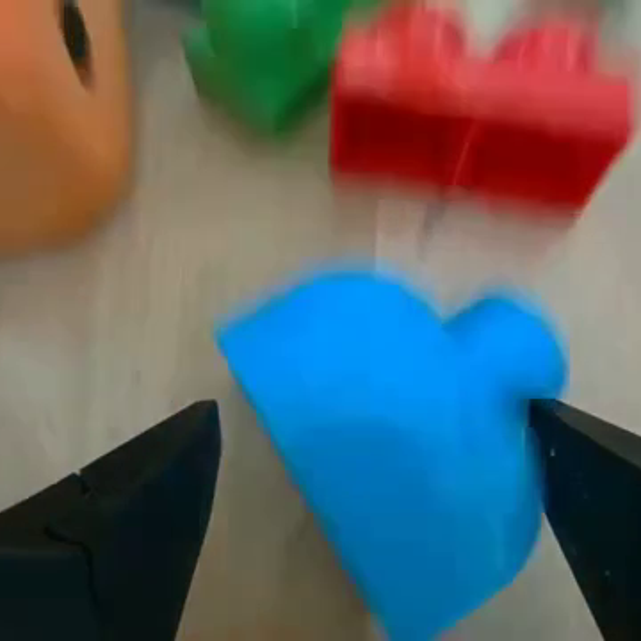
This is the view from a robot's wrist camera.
TCP to the green brick at (x=269, y=64) along tool axis = 5.2 cm
fingertip plane to the red brick at (x=483, y=116) = 3.6 cm
alignment offset from the gripper's centerline to the red brick at (x=483, y=116) = 2.6 cm to the right / 5.4 cm up
the blue brick at (x=403, y=444) sideways correction = 0.4 cm to the right
wrist frame vert delta from the tool axis to the green brick at (x=269, y=64) = 6.6 cm up
the green brick at (x=269, y=64) lateral offset from the jaws = 2.2 cm to the left
